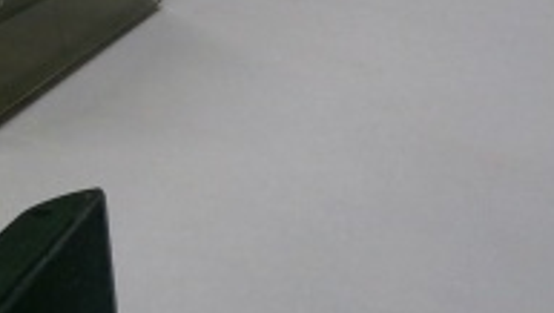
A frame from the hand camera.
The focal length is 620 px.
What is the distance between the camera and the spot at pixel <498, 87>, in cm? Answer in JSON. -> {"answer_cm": 26}
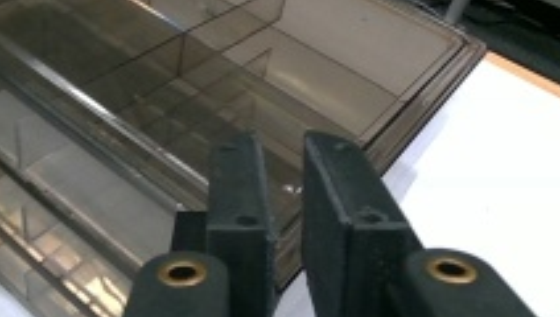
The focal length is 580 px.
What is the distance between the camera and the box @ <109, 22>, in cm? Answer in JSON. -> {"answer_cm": 21}
